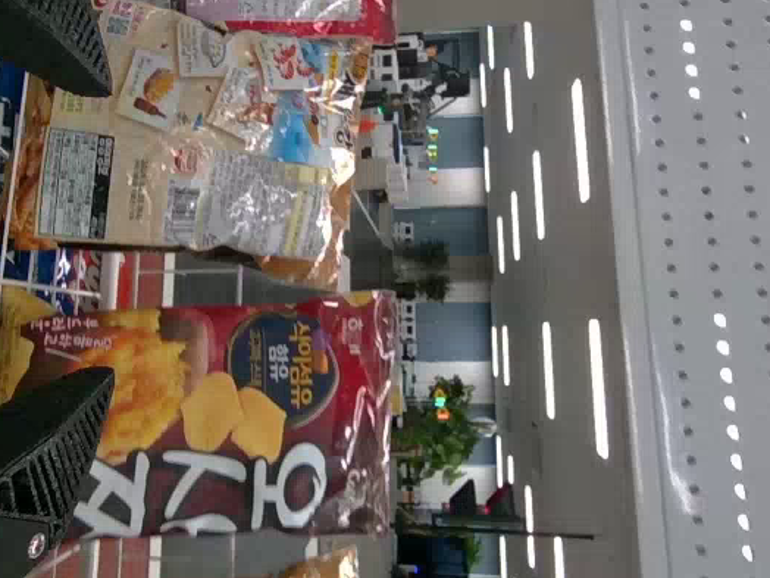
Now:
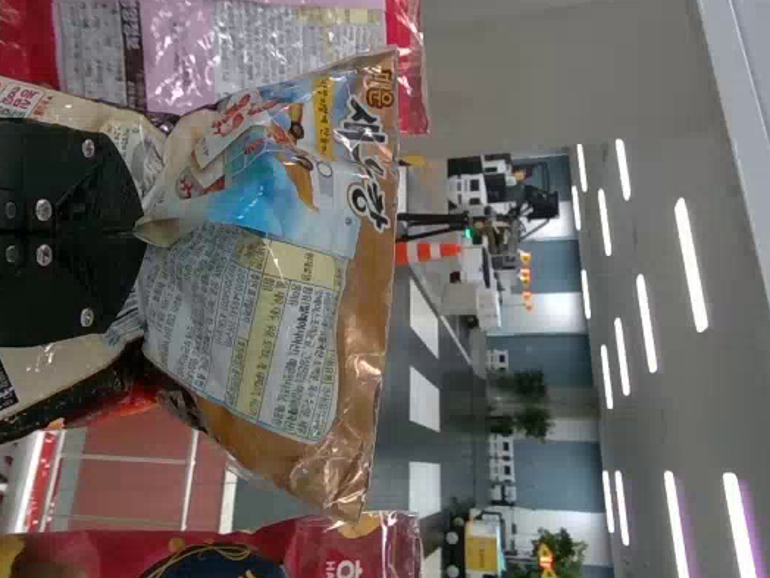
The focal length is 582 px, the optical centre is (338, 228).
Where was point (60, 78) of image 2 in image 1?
out of view
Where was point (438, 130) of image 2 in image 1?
hidden
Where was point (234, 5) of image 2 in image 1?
out of view
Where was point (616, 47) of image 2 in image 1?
out of view
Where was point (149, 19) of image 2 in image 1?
out of view
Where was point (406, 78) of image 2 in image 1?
out of view
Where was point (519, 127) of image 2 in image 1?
[437, 7]
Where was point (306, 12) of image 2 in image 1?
out of view
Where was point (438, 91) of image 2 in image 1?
out of view
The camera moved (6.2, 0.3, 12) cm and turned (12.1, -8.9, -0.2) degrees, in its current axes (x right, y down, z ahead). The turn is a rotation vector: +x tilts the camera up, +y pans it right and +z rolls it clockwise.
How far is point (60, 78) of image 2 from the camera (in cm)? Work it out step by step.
Same point in image 1: out of view, so can't triangulate
Depth by eye ≈ 29.4 cm
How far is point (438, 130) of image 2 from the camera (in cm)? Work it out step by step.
Same point in image 1: hidden, so can't triangulate
Depth by eye ≈ 216.9 cm
